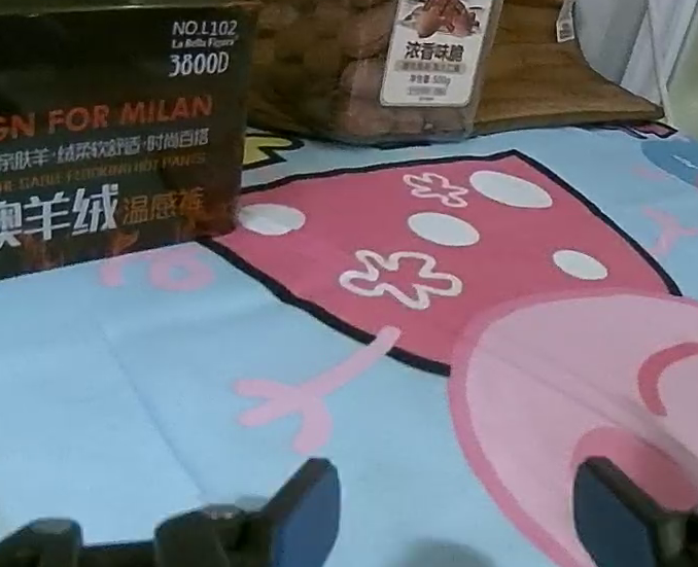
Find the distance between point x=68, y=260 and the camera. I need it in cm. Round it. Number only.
24
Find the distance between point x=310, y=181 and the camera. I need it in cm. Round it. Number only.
33
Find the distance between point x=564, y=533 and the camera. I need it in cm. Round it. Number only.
18
